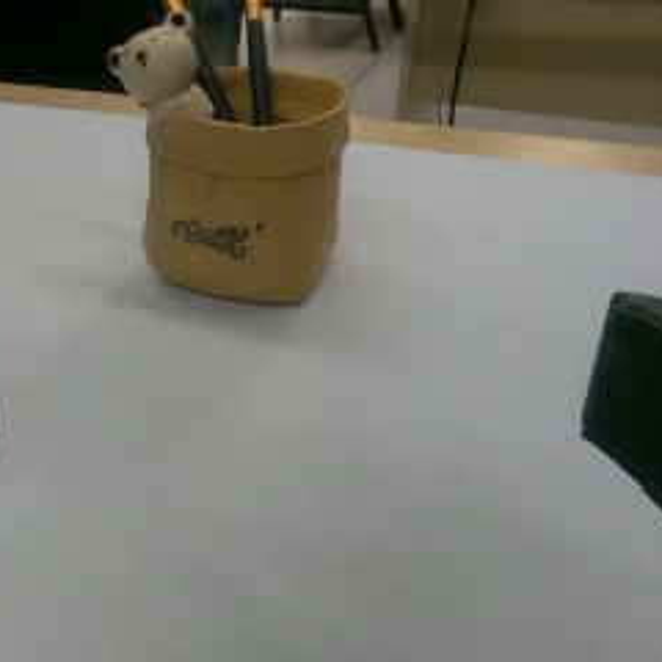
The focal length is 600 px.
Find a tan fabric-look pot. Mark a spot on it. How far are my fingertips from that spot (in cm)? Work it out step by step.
Where the fingertips would meet: pixel (292, 366), depth ≈ 11.2 cm
Tan fabric-look pot: pixel (244, 177), depth ≈ 21.4 cm
Forward = object depth - fingertip depth = 21.4 - 11.2 = 10.2 cm
Right of the fingertips ≈ -0.9 cm
Down from the fingertips ≈ -6.1 cm
Straight-line distance = √(forward² + right² + down²) = √(10.2² + (-0.9)² + (-6.1)²) = 11.9 cm
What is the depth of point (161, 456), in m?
0.191
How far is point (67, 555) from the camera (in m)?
0.165
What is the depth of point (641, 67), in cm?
126.4
